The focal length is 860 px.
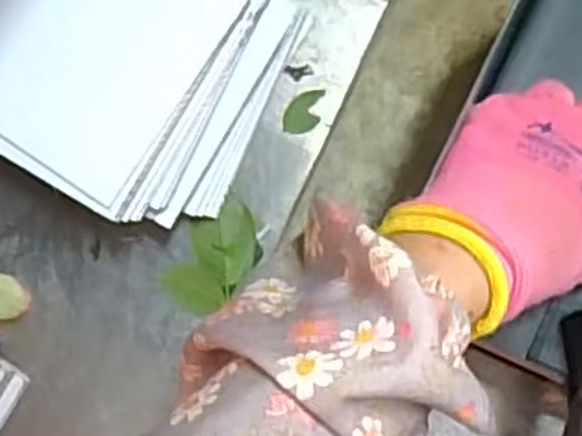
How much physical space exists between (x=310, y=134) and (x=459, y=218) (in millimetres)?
271

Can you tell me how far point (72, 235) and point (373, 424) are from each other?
36.4 cm

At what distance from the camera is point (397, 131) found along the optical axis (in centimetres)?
55.8

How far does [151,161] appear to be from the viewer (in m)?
0.525

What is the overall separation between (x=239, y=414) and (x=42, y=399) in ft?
1.175

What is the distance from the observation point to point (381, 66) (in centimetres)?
56.5

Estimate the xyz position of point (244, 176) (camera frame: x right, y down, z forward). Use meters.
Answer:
(-0.032, -0.028, 0.587)

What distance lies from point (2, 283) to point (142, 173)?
154mm

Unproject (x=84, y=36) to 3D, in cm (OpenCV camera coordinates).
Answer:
(-13.5, -11.8, 56.6)

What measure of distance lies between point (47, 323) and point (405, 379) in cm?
38.8

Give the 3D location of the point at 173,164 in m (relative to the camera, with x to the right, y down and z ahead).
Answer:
(-0.073, -0.033, 0.535)

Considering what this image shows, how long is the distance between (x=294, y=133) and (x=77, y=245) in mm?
169

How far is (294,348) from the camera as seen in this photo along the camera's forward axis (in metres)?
0.285

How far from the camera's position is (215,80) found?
540mm

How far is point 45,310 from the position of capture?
1.954ft

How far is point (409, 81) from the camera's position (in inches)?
22.03

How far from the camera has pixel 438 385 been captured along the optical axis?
272 millimetres

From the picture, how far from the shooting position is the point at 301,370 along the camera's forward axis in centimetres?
27.5
